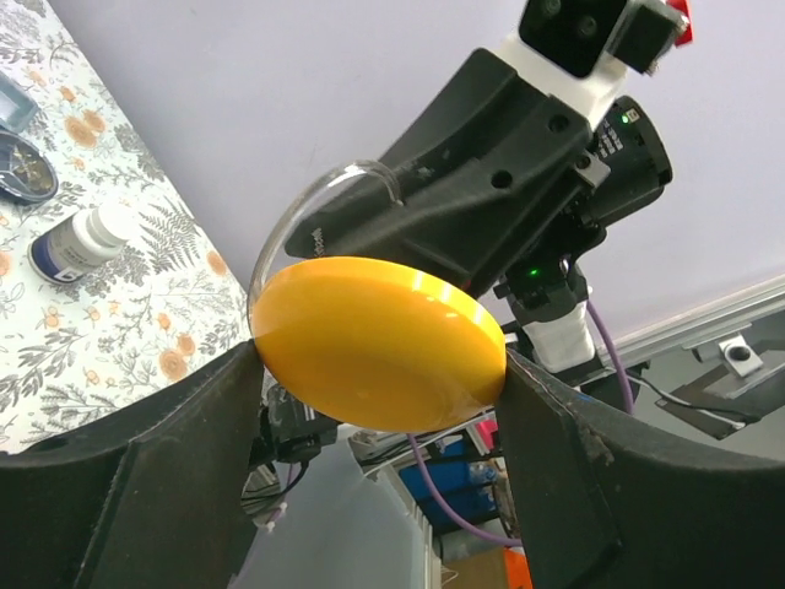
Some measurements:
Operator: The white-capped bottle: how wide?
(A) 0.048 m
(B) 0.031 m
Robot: (A) 0.048 m
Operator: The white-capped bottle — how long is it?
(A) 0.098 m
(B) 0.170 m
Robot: (A) 0.098 m
